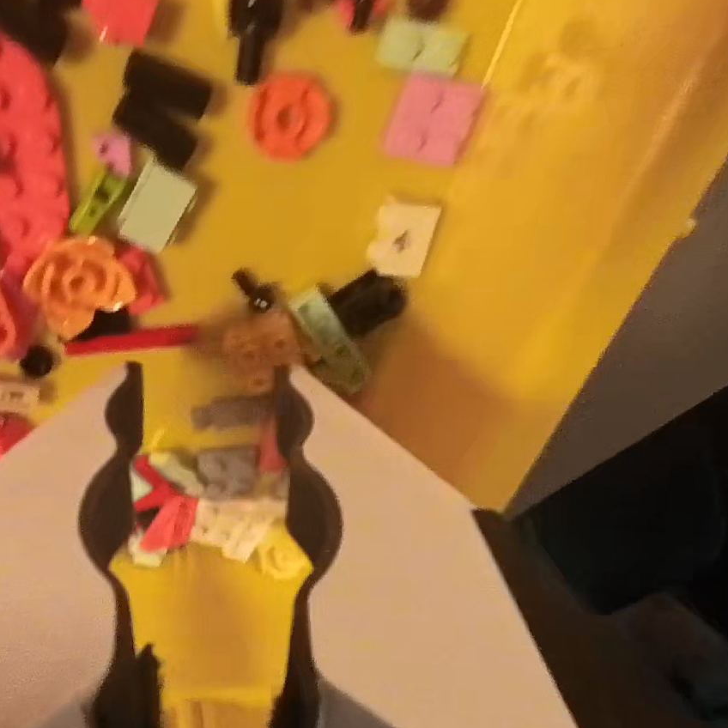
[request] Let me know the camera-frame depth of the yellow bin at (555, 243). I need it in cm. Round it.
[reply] 14
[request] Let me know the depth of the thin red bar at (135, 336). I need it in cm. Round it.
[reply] 16
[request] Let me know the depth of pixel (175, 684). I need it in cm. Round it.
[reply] 17
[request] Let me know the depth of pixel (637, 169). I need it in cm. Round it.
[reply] 13
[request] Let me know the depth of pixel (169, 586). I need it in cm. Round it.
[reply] 19
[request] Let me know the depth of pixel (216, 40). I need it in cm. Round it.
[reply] 14
